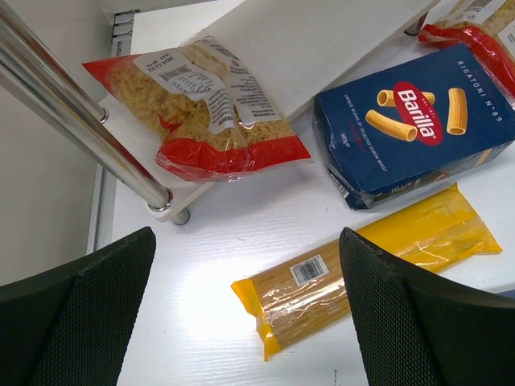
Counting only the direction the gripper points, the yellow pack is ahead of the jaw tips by 5.0 cm.
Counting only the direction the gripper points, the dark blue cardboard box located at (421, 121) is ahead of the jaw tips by 21.0 cm.
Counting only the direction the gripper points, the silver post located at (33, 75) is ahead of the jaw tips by 7.9 cm.
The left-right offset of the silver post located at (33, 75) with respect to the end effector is 11.9 cm left.
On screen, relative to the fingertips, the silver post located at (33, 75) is higher.
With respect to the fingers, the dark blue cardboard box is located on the right.
